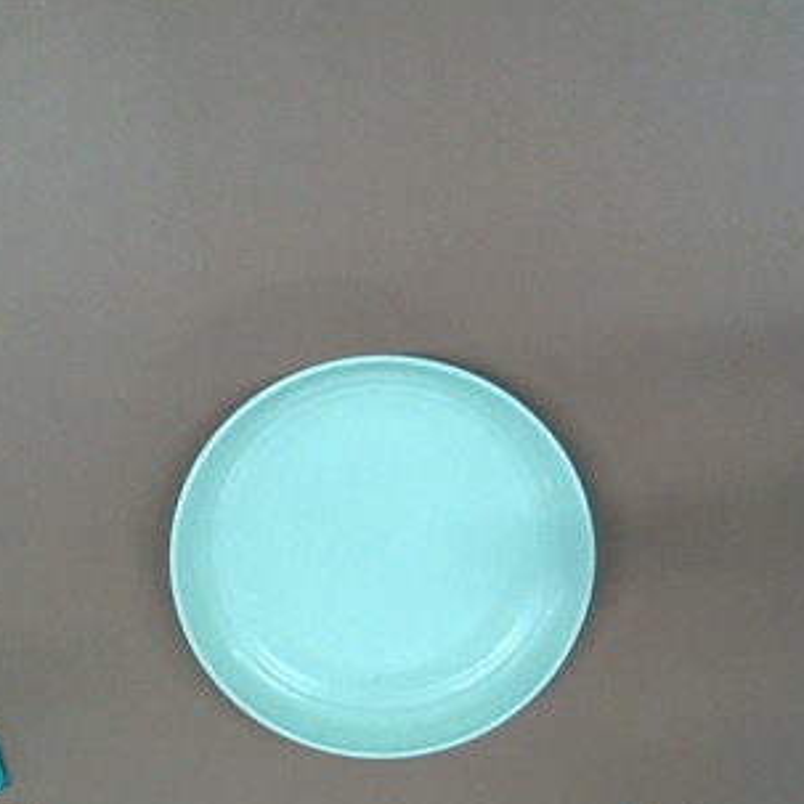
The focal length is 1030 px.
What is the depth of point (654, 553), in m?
0.508
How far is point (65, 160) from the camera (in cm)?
45.6
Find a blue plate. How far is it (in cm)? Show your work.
Position in the image: (386, 529)
Endpoints: (171, 557), (593, 557)
Size in the image = 593 − 171 = 422 px
Real size ≈ 19.8 cm
Distance = focal length × real size ÷ size in the image = 1030 × 19.8 ÷ 422 = 48.3 cm
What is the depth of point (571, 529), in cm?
48.8
